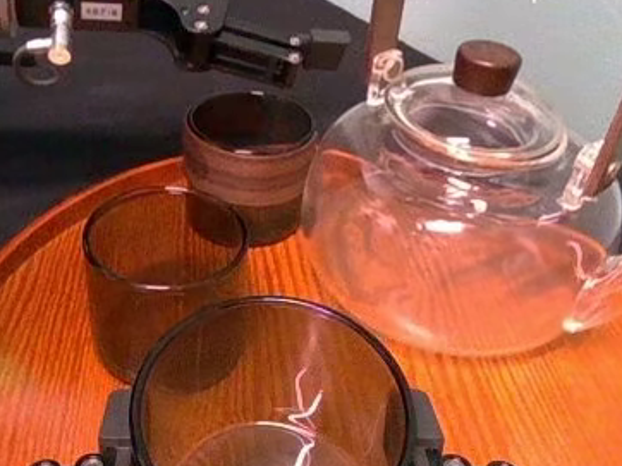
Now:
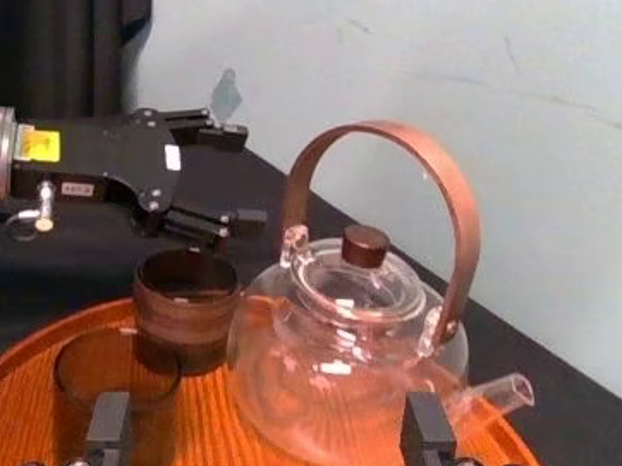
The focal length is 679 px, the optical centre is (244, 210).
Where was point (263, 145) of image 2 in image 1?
out of view
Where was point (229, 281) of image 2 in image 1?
[301, 130]
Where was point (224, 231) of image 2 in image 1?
[294, 56]
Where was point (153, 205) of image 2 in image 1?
[201, 25]
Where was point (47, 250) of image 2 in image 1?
[83, 107]
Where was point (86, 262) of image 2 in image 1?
[128, 119]
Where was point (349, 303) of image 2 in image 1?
[465, 142]
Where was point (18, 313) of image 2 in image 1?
[50, 179]
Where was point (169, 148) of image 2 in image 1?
out of view
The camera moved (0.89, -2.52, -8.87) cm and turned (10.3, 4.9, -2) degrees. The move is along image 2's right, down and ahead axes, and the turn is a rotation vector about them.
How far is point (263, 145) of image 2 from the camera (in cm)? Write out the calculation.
Match in image 1: out of view, so can't triangulate
Estimated depth: about 86.6 cm
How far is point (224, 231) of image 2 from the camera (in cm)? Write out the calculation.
Match in image 1: (294, 56)
Lens distortion: small
Without the rotation = (294, 56) rotated by (-10.3, -4.9, 2) degrees = (238, 182)
Disparity in y = 182 - 231 = -49 px
Pixels from centre = 182 - 210 = -28 px
Depth = (focal length * move down - pixels from centre * move ahead) / disparity = (679 * (-2.52) - (-28) * (-8.87)) / (-49) = (-1711.08 - 248.36) / (-49) = -1959.44 / (-49) = 40.0 cm
